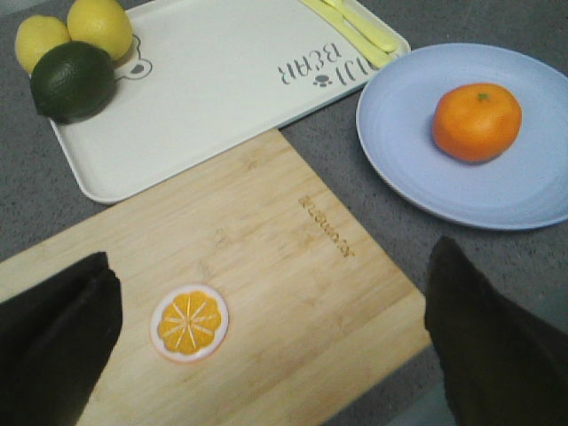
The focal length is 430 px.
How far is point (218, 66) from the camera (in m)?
0.500
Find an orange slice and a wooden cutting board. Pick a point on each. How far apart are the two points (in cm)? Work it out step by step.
Orange slice: at (190, 319), depth ≈ 32.3 cm
Wooden cutting board: at (326, 314), depth ≈ 32.5 cm
Offset in the image plane ≈ 10.1 cm
Depth offset = 32.5 - 32.3 = 0.2 cm
Distance = √(offset in the image plane² + depth offset²) = √(10.1² + 0.2²) = 10.1 cm
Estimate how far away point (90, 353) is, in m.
0.087
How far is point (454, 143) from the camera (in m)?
0.382
